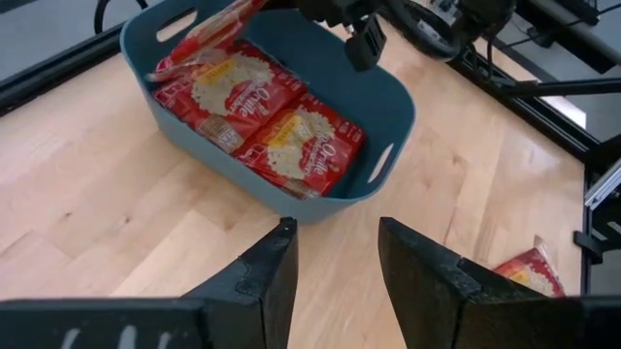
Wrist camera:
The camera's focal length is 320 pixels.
(1) Depth estimate for point [268, 84], please.
1. 0.624 metres
2. 0.381 metres
3. 1.024 metres
Solution: 2
(2) Depth estimate for point [385, 307], please.
1. 0.358 metres
2. 0.235 metres
Solution: 1
(3) Depth estimate for point [437, 88], please.
1. 0.983 metres
2. 0.577 metres
Solution: 2
(4) Depth estimate for point [15, 212], please.
1. 0.417 metres
2. 0.284 metres
3. 0.614 metres
4. 0.905 metres
Solution: 2
(5) Depth estimate for point [151, 49], please.
1. 0.310 metres
2. 0.177 metres
Solution: 1
(6) Depth estimate for point [539, 14], please.
1. 0.794 metres
2. 1.509 metres
Solution: 1
